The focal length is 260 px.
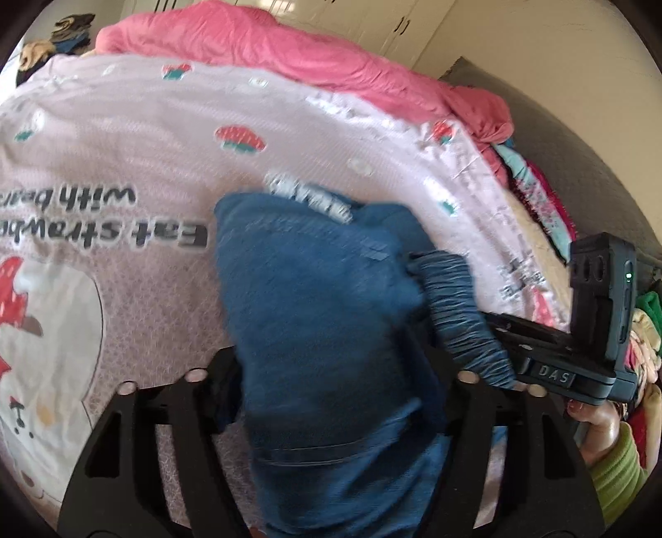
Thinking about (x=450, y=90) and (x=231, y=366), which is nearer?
(x=231, y=366)

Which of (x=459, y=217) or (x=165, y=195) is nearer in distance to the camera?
(x=165, y=195)

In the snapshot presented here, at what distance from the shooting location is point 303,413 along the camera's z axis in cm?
7.2

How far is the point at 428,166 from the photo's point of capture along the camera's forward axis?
43.5 cm

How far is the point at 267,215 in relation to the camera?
12.1cm

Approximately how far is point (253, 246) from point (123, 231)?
0.333 ft

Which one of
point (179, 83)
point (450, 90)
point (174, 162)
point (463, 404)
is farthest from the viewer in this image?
point (450, 90)

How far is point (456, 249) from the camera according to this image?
291 millimetres

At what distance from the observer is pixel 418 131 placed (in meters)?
0.52

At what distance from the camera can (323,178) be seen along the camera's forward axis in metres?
0.26

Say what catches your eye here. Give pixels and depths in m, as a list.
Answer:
- gathered elastic waistband [464,319]: 0.121 m

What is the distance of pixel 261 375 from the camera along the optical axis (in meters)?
0.08

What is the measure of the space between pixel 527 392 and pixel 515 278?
33.4 cm

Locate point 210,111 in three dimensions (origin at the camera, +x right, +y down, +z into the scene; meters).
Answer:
(-0.148, -0.187, 0.248)

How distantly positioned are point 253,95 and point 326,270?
0.36 meters

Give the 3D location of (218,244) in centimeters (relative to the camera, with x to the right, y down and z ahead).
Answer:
(-5.5, -0.9, 11.7)

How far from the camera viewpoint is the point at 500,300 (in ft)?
0.90

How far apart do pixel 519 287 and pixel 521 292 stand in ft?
0.03
